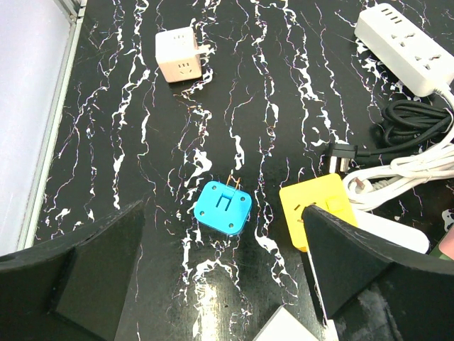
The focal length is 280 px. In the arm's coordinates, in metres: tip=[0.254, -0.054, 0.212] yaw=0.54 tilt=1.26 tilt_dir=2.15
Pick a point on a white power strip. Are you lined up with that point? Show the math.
White power strip: pixel (415, 58)
Going straight down, the gripper lands at: (247, 252)
Gap right in the picture ≈ 0.230 m
Gap up in the picture ≈ 0.240 m
Picture right, in the arm's axes = (cos(yaw), sin(yaw)) = (cos(0.54), sin(0.54)) = (0.858, 0.514)
Picture up, in the arm's axes = (-sin(yaw), cos(yaw)) = (-0.514, 0.858)
Move = gap right × picture right + gap up × picture up = 0.230 × (0.858, 0.514) + 0.240 × (-0.514, 0.858) = (0.074, 0.324) m
Goal = tip + move = (0.254, -0.054) + (0.074, 0.324) = (0.328, 0.270) m
Distance to move = √(0.074² + 0.324²) = 0.332 m
Lined up (within 0.02 m)? 0.332 ≥ 0.02, so no
